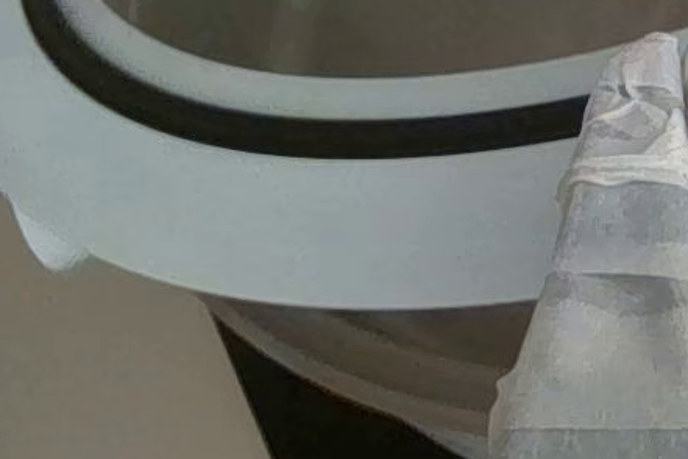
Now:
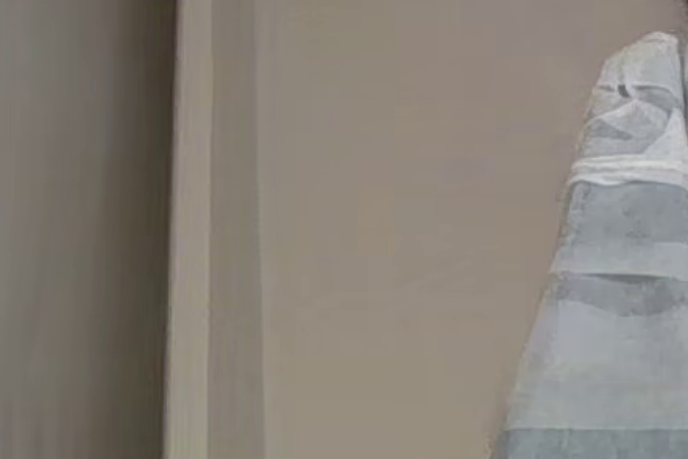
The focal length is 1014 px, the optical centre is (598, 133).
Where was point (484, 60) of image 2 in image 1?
out of view
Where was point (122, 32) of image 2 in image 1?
out of view
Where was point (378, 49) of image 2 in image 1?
out of view
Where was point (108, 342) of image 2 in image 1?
out of view
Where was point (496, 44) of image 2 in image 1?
out of view
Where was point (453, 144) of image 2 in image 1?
out of view
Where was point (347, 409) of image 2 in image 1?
out of view
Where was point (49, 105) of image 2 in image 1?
out of view
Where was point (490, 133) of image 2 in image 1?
out of view
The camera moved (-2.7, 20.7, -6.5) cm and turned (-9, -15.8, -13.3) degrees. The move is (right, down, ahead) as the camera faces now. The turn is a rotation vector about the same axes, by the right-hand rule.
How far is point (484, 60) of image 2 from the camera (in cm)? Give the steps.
In image 1: out of view, so can't triangulate
Estimated depth ≈ 36.9 cm
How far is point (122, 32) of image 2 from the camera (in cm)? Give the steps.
In image 1: out of view, so can't triangulate
Estimated depth ≈ 41.1 cm
